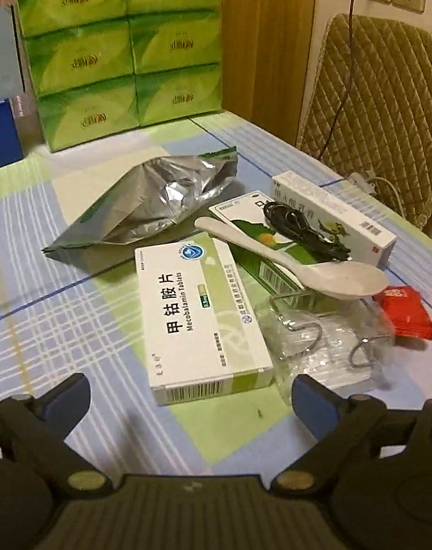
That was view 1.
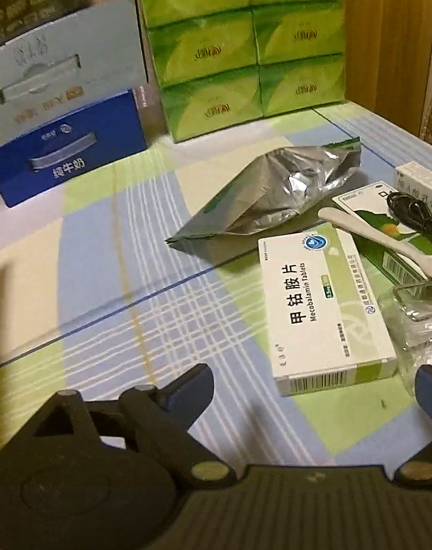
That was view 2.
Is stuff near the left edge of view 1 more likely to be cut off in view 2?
no
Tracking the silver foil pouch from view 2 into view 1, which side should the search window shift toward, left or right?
left
